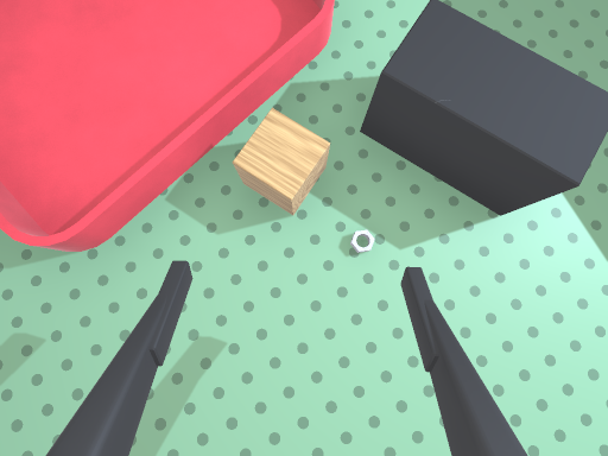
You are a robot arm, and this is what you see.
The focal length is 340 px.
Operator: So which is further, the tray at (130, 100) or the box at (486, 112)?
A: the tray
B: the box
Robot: A
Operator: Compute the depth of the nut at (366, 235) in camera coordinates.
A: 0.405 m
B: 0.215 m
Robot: B
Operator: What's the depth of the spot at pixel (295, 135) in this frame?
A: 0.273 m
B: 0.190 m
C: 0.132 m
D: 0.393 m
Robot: B
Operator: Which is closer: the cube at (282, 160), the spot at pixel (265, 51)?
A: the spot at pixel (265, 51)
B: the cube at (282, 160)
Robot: B
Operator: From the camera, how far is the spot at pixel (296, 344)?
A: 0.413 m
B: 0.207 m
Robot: B
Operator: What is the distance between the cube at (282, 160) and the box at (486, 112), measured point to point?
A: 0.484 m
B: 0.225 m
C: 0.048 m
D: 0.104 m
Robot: D
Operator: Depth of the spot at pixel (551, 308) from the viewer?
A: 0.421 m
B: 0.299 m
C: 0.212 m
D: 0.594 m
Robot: C
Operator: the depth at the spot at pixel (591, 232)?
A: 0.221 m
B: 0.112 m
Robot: A
